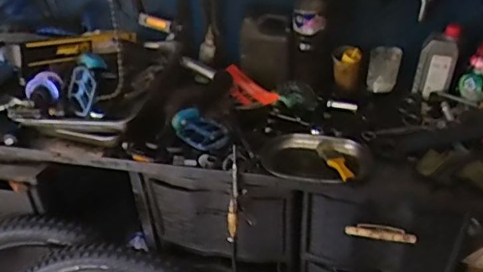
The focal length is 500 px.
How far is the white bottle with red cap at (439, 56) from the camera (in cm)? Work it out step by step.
Opposite edges: (446, 26), (428, 98)
Physical span ≈ 17.0 cm
Span in the image = sqrt((446 - 428)^2 + (98 - 26)^2) = 74 px
Depth = focal length * physical span / span in the image = 500 * 17.0 / 74 = 114.9 cm
